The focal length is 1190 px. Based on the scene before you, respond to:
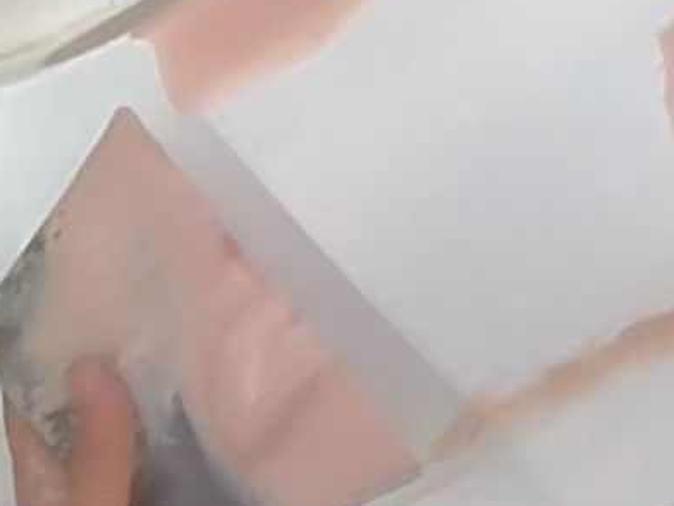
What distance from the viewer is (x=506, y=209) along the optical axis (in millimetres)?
460

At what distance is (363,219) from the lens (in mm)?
454

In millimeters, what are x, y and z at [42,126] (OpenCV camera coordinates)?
(-106, -45, 423)

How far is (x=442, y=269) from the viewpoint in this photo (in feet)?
1.511

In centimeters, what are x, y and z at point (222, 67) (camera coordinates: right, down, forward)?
(-4.2, -6.6, 43.5)

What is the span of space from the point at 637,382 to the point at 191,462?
0.181m

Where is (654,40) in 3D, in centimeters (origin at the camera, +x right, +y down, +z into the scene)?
(11.0, -7.4, 45.2)

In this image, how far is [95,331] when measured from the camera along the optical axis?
392 mm

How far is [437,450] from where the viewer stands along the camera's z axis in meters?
0.466

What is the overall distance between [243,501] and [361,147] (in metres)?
0.140

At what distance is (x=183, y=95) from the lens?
0.432 metres

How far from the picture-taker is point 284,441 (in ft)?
1.256

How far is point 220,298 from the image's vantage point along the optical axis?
0.379 metres

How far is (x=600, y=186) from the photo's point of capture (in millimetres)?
460
